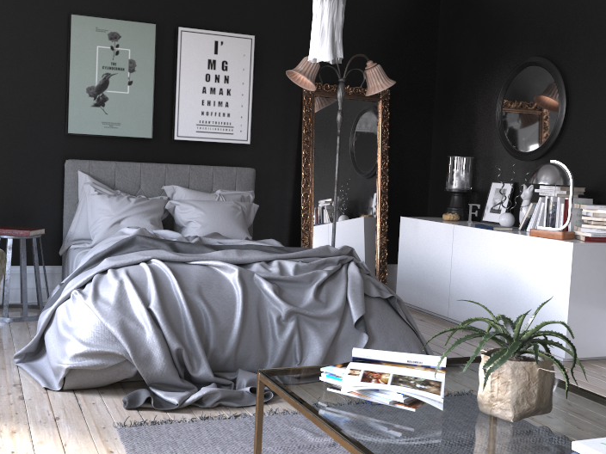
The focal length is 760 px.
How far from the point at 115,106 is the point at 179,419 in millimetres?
3812

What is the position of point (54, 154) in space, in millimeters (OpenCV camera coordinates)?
(-2230, -653, 6805)

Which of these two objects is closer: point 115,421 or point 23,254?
point 115,421

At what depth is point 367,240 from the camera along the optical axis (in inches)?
313

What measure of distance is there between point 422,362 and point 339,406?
34 cm

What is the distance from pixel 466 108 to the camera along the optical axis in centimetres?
778

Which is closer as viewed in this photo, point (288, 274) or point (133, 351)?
point (133, 351)

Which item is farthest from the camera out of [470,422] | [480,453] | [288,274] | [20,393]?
[288,274]

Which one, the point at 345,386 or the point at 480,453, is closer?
the point at 480,453

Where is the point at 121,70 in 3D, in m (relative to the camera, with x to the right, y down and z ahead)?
(-1.65, -1.43, 6.92)

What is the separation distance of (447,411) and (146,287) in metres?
2.51

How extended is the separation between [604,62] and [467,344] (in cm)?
249

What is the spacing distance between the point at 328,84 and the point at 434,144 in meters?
1.40

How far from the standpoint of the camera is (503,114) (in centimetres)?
718

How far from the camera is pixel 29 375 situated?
4566 mm

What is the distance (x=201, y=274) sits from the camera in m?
4.76

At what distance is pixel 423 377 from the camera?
2.49 meters

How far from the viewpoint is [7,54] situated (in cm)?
657

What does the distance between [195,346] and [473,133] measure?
4.33m

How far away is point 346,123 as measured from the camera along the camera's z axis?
25.8 ft

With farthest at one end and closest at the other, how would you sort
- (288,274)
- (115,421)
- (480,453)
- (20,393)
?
(288,274)
(20,393)
(115,421)
(480,453)

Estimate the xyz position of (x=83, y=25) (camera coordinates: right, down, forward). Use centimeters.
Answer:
(-196, -180, 675)

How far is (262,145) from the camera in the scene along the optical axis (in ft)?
24.9
